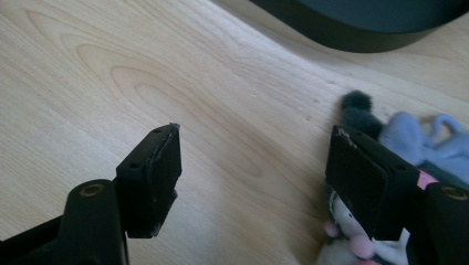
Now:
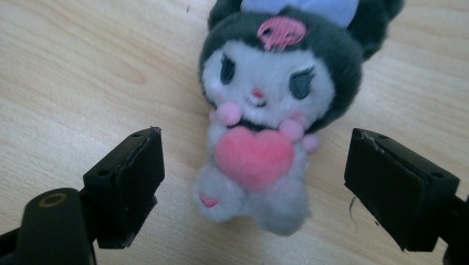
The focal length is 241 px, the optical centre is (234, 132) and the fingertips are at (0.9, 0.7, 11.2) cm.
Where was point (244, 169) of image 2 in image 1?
out of view
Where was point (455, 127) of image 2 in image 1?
out of view
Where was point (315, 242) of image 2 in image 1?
out of view
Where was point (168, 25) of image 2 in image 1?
[289, 129]
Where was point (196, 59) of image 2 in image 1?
[309, 162]
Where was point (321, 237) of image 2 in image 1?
out of view
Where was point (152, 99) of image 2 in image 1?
[264, 192]
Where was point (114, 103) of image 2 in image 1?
[230, 189]
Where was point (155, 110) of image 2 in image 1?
[265, 202]
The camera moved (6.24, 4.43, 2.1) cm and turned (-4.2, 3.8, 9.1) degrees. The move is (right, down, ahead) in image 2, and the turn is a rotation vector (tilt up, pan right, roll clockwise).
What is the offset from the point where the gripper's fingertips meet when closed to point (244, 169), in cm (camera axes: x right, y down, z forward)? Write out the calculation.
In image 1: out of view, so can't triangulate
Depth by eye ≈ 9.5 cm
Right of the camera = (x - centre x) · depth / focal length = (244 - 234) · 9.5 / 241 = 0.4 cm
Down from the camera = (y - centre y) · depth / focal length = (169 - 132) · 9.5 / 241 = 1.5 cm
From the fingertips = (right, down, depth) - fingertips = (0.4, 1.5, 9.5) - (0.9, 0.7, 11.2) = (-0.5, 0.8, -1.7) cm
Between the fingers? yes
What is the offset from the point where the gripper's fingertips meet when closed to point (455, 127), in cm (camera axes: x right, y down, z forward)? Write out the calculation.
In image 1: out of view, so can't triangulate
Depth by eye ≈ 14.7 cm
Right of the camera = (x - centre x) · depth / focal length = (455 - 234) · 14.7 / 241 = 13.5 cm
Down from the camera = (y - centre y) · depth / focal length = (127 - 132) · 14.7 / 241 = -0.3 cm
From the fingertips = (right, down, depth) - fingertips = (13.5, -0.3, 14.7) - (0.9, 0.7, 11.2) = (12.6, -1.0, 3.5) cm
Between the fingers? no
